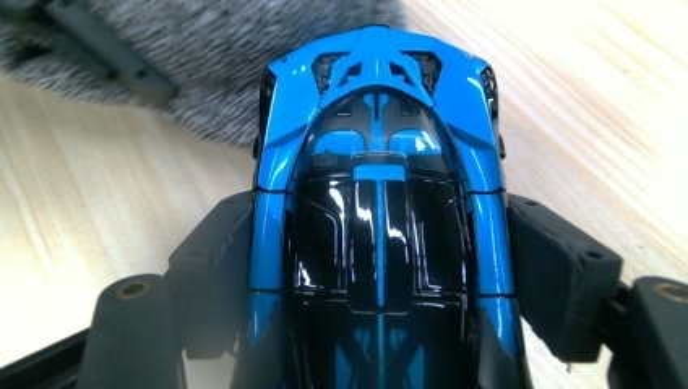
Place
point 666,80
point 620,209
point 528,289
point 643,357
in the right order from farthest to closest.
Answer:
point 666,80
point 620,209
point 528,289
point 643,357

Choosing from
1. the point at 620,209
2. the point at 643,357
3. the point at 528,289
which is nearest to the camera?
the point at 643,357

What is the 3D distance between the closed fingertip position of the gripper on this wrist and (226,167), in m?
0.081

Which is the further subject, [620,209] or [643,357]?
[620,209]

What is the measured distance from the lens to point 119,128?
173 mm

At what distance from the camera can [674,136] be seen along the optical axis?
0.495ft

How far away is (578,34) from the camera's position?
174 mm

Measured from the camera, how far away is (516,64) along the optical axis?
17.0cm

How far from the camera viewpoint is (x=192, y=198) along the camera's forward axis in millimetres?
156

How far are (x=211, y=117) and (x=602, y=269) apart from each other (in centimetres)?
13.0

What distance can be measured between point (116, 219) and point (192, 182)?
0.120 ft

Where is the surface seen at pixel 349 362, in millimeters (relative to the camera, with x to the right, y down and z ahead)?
(1, 35, 73)

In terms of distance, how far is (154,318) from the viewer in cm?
5.3

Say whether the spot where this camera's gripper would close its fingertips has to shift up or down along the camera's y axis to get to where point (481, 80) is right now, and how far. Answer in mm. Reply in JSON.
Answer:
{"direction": "up", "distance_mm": 34}

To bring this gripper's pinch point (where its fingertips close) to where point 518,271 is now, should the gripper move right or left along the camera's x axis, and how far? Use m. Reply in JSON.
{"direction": "right", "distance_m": 0.029}

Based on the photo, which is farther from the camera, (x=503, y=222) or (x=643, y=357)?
(x=503, y=222)

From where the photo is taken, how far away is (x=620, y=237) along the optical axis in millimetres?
137

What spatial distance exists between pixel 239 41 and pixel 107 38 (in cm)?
3.9

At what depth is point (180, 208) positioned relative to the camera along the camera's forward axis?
0.508 ft

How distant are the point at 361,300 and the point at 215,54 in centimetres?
9.5

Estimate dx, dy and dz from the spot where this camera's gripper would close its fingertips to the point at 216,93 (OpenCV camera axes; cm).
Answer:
(-5.6, -4.4, 1.8)

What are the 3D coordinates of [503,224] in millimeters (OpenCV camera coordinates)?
(35, 7, 76)

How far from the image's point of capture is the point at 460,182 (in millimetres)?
79

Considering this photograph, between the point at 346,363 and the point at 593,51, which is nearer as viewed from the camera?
the point at 346,363

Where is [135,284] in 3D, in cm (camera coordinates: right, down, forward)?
(-3.6, 1.6, 6.0)

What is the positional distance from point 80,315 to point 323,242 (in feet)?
0.412

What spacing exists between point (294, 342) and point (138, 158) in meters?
0.135
